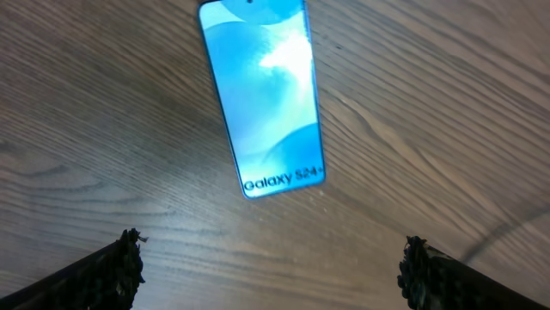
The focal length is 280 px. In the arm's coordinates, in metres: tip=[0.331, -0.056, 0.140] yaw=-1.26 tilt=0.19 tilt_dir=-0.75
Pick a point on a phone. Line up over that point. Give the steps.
Phone: at (256, 37)
Where the gripper would land: (245, 136)
Offset right in the picture ≈ 0.009 m
Offset up in the picture ≈ 0.074 m
Picture right, in the arm's axes = (cos(yaw), sin(yaw)) = (cos(-1.26), sin(-1.26)) = (0.306, -0.952)
Picture up, in the arm's axes = (-sin(yaw), cos(yaw)) = (0.952, 0.306)
Move = offset right × picture right + offset up × picture up = 0.009 × (0.306, -0.952) + 0.074 × (0.952, 0.306) = (0.073, 0.014) m
New position = tip + move = (0.331, -0.056) + (0.073, 0.014) = (0.404, -0.042) m
Distance to move = √(0.073² + 0.014²) = 0.074 m
Lined up already (within 0.02 m)? 0.074 ≥ 0.02, so no
